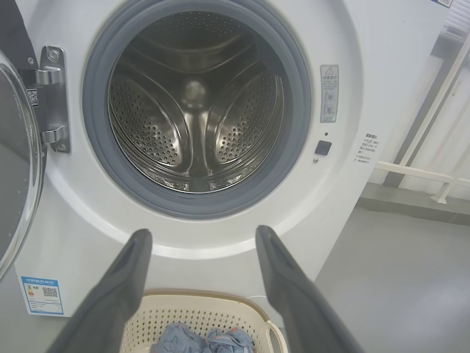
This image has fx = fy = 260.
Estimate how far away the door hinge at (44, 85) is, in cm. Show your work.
Real span ≈ 11.6 cm
Edges: (42, 50), (48, 144)
Apparent span = √((48 - 42)² + (144 - 50)²) = 94 px
Depth = focal length · real span / apparent span = 260 · 11.6 / 94 = 32.1 cm
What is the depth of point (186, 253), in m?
0.487
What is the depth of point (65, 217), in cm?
41.8
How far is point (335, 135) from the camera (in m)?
0.403
